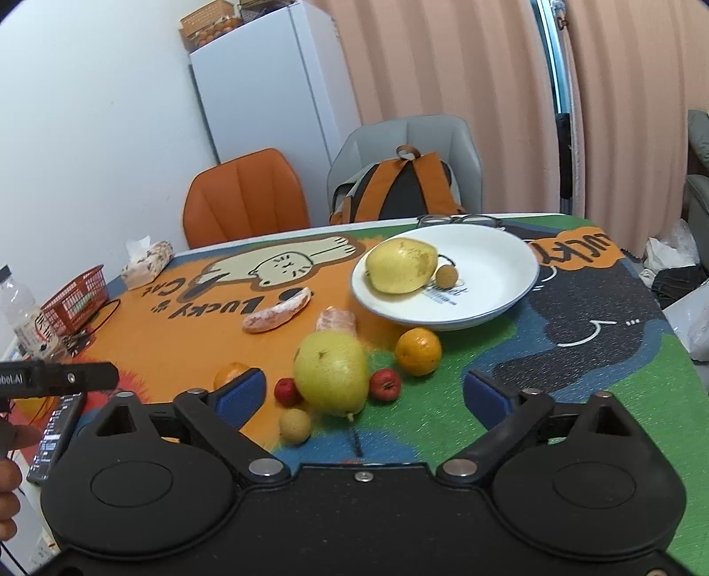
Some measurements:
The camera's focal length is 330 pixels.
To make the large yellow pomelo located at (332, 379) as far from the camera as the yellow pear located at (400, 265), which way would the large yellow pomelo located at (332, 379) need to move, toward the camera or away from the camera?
away from the camera
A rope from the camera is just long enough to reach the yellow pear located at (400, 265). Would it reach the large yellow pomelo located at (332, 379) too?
yes
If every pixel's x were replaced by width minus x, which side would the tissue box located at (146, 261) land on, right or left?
right
